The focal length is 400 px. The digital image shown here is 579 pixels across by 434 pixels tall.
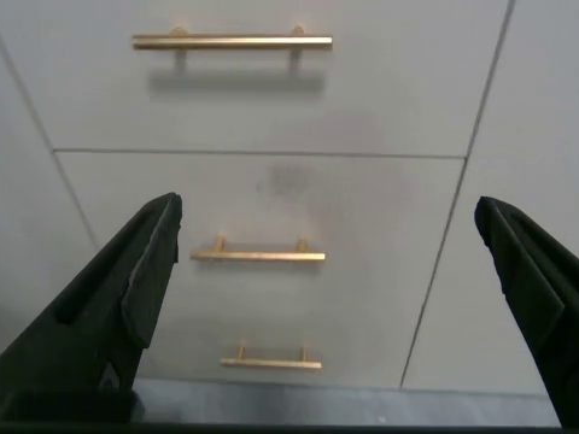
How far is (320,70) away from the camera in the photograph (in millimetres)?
362

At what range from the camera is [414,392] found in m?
0.77

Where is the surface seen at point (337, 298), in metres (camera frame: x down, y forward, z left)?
(0.123, 0.595, -0.072)

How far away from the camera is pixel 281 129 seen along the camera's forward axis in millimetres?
406

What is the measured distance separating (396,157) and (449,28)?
0.443 ft

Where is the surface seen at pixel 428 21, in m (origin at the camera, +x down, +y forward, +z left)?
(-0.166, 0.328, -0.118)

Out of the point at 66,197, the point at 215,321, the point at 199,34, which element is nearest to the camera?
the point at 199,34

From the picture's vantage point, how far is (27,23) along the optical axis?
34.5 centimetres

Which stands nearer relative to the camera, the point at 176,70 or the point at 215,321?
the point at 176,70

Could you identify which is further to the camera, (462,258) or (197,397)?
(197,397)

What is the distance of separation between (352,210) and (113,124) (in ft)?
0.92

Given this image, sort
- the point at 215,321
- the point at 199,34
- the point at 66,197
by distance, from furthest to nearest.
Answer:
the point at 215,321 > the point at 66,197 > the point at 199,34

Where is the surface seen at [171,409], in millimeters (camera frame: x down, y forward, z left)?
(376, 774, 229)

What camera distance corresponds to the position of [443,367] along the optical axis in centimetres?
72.1

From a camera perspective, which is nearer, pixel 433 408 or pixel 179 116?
pixel 179 116

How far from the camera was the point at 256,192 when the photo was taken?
0.46m

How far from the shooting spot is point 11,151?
442 mm

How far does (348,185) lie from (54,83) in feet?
1.03

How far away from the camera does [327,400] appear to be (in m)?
0.77

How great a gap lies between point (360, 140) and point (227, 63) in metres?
0.15

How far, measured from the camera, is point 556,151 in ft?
1.33

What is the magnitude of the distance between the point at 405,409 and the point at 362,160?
0.56 m

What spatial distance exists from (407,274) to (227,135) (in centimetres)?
31.5
